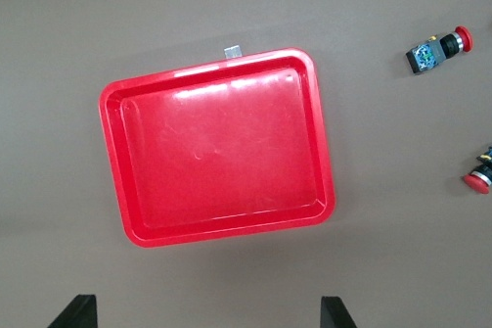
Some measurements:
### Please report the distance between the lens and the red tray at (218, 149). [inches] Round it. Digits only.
23

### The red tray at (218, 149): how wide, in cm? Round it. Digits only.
33

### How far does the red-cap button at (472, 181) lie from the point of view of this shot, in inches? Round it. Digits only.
22

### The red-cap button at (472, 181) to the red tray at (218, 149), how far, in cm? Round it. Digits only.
38

